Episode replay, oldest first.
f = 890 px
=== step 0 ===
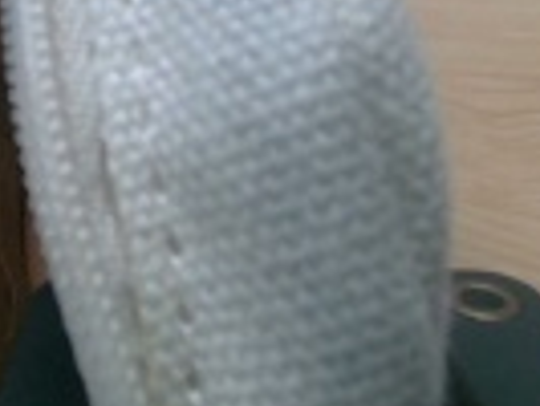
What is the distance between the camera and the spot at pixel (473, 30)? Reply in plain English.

About 278mm.

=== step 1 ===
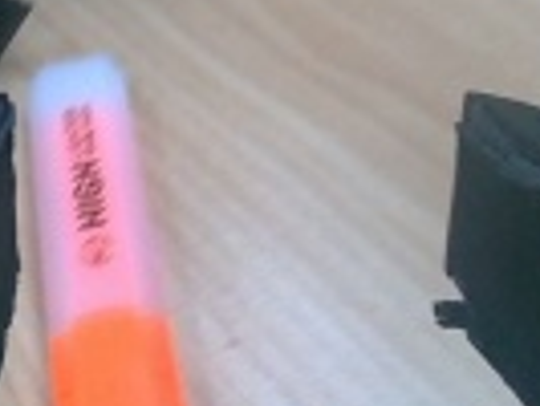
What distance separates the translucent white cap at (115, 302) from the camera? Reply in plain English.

That's 178mm.

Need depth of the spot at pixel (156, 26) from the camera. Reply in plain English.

Roughly 250mm.

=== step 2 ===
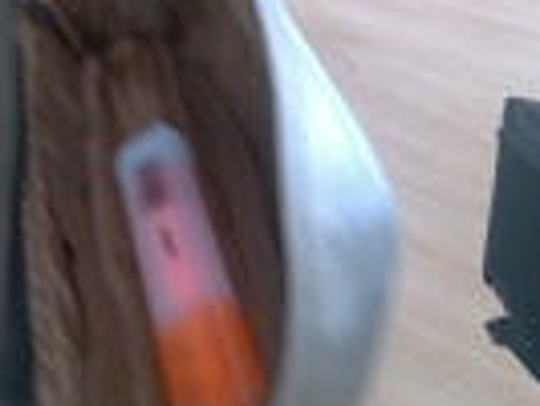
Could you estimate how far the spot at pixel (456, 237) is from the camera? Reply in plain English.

It's 291mm away.

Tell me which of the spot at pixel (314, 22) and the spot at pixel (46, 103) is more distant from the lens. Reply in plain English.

The spot at pixel (314, 22) is further.

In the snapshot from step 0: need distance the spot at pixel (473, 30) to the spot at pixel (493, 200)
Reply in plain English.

Roughly 73mm in a straight line.

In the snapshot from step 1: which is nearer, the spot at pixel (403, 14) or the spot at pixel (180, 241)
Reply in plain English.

The spot at pixel (180, 241), it seems.

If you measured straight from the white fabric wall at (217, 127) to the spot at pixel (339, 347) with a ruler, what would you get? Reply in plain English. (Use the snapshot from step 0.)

The distance is about 18mm.

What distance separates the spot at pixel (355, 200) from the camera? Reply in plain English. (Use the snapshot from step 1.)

It's about 208mm away.

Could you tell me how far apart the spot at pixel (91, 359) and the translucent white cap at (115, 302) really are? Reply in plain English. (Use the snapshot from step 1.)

Estimated: 13mm.

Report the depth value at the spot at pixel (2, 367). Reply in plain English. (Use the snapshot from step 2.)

It's roughly 188mm from the lens.

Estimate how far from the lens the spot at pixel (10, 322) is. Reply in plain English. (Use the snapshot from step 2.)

194mm from the camera.

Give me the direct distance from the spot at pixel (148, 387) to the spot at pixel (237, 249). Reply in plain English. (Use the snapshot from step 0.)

About 11mm, straight-line.

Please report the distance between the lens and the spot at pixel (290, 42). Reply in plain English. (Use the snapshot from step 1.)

243mm or so.

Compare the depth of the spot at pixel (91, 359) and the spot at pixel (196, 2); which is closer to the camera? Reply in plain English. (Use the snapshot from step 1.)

That's the spot at pixel (91, 359).

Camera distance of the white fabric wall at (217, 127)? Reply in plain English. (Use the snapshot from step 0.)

About 63mm from the camera.

